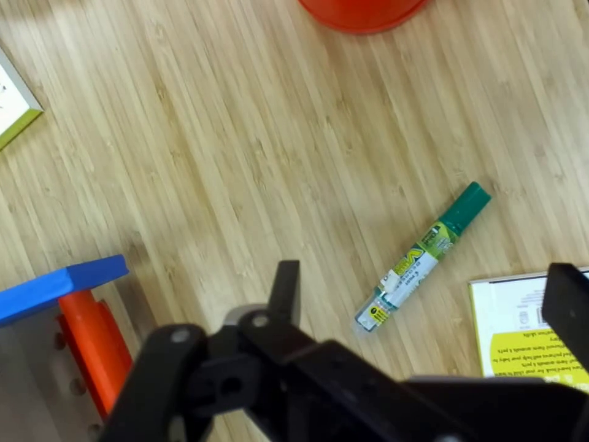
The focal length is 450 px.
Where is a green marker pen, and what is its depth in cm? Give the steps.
Location: (419, 259)
Edges: (360, 327), (483, 188)
Span in the image = √((483 − 360)² + (327 − 188)²) = 186 px
Physical span ≈ 12.7 cm
Distance = focal length × physical span / span in the image = 450 × 12.7 / 186 = 30.7 cm
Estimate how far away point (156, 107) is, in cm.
34.6
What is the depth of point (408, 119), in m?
0.322
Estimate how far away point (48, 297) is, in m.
0.262
